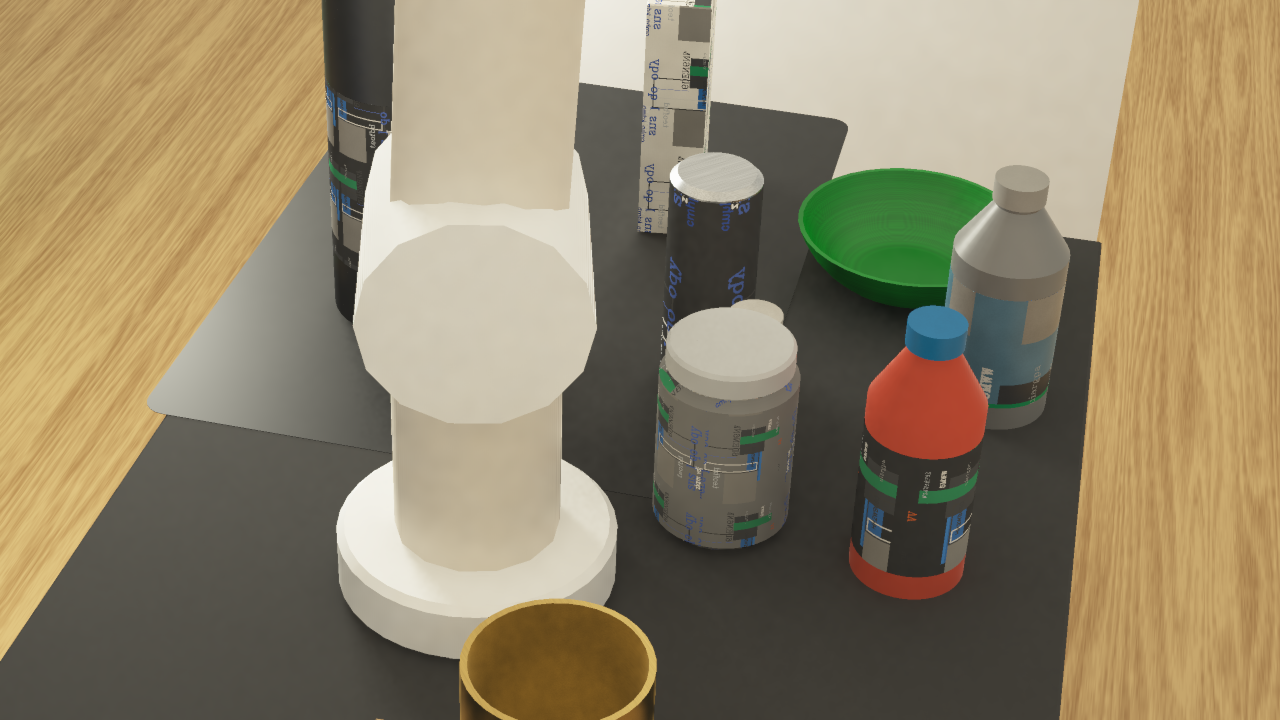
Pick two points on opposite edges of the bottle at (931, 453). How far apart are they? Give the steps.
Actual span: about 6.0 cm
Endpoints: (861, 445), (979, 459)
Apparent span = sqrt((979 - 861)^2 + (459 - 445)^2) = 119 px
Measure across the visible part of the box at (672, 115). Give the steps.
Actual span: about 4.2 cm
Endpoints: (642, 114), (709, 118)
Apparent span = sqrt((709 - 642)^2 + (118 - 114)^2) = 67 px
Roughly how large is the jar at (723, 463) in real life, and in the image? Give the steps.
Actual span: about 12.8 cm
Endpoints: (717, 549), (734, 308)
Apparent span = sqrt((734 - 717)^2 + (549 - 308)^2) = 242 px
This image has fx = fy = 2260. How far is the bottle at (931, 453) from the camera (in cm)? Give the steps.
Depth = focal length * actual span / apparent span = 2260 * 6.0 / 119 = 113.9 cm
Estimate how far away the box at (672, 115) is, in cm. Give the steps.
Depth = focal length * actual span / apparent span = 2260 * 4.2 / 67 = 141.7 cm
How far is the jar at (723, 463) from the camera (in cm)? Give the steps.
Depth = focal length * actual span / apparent span = 2260 * 12.8 / 242 = 119.5 cm
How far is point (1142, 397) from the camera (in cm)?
271.8
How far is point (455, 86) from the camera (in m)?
0.97
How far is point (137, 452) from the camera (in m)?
2.55
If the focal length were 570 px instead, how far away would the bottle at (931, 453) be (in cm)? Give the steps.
Depth = focal length * actual span / apparent span = 570 * 6.0 / 119 = 28.7 cm
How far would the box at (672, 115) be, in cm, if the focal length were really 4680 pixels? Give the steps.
Depth = focal length * actual span / apparent span = 4680 * 4.2 / 67 = 293.4 cm
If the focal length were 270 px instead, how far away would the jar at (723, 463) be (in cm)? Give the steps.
Depth = focal length * actual span / apparent span = 270 * 12.8 / 242 = 14.3 cm
